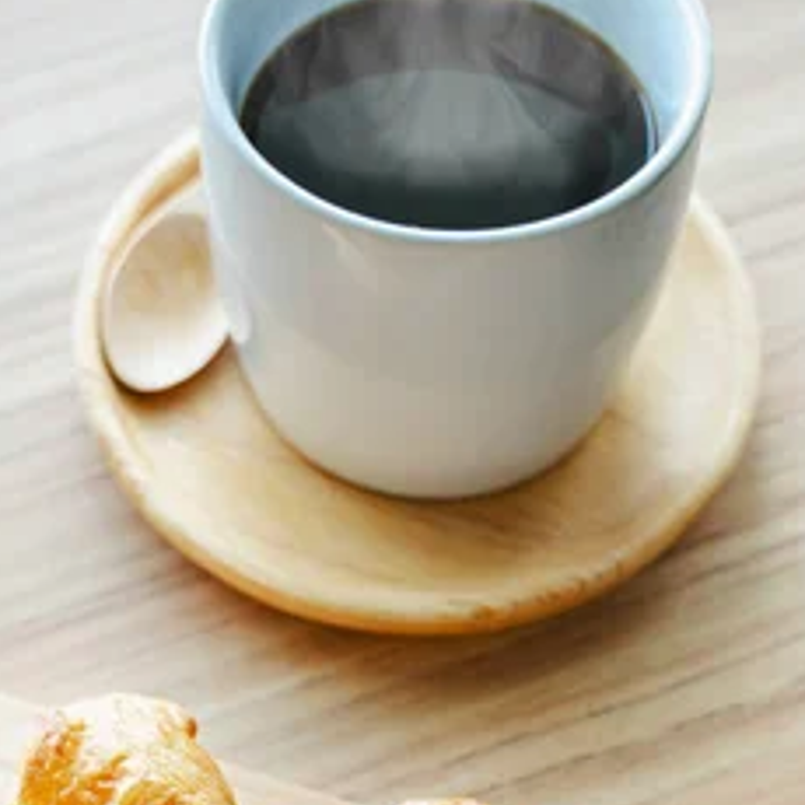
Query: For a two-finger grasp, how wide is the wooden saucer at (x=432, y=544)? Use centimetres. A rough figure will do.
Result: The wooden saucer at (x=432, y=544): about 11 cm.
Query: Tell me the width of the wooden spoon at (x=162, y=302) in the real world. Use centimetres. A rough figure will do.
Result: I'd put it at 2 cm.
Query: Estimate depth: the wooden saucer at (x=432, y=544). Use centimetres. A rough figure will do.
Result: The wooden saucer at (x=432, y=544) sits about 59 cm away.
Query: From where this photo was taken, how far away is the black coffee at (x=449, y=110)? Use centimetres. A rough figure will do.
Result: About 57 cm from the camera.
